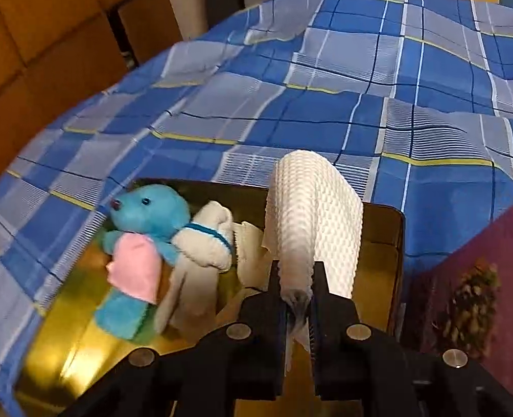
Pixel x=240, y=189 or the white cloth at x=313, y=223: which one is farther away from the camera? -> pixel x=240, y=189
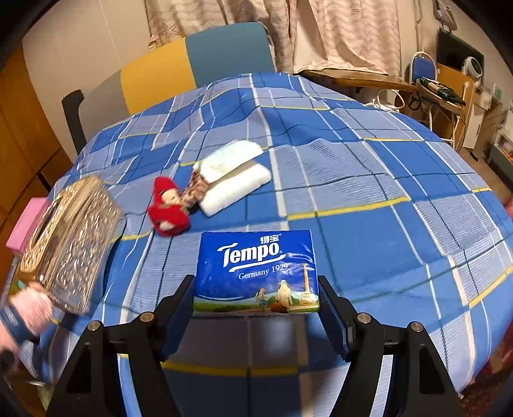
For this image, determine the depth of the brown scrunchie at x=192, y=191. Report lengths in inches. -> 8.9
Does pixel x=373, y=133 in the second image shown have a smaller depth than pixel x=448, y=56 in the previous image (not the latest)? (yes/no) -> yes
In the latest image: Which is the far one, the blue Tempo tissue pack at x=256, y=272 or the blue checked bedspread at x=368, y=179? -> blue checked bedspread
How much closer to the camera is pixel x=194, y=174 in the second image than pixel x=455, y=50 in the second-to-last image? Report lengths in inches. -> 6.6
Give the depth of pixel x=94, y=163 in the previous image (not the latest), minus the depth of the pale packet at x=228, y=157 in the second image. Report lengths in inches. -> 9.3
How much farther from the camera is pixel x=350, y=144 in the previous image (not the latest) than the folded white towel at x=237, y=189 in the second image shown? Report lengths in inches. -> 3.8
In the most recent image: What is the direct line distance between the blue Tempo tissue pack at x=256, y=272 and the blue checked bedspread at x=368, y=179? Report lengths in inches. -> 8.2
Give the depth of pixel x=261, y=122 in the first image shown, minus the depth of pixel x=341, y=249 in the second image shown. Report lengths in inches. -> 9.2
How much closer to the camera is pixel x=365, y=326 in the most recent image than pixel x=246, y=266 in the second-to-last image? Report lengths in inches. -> 6.2
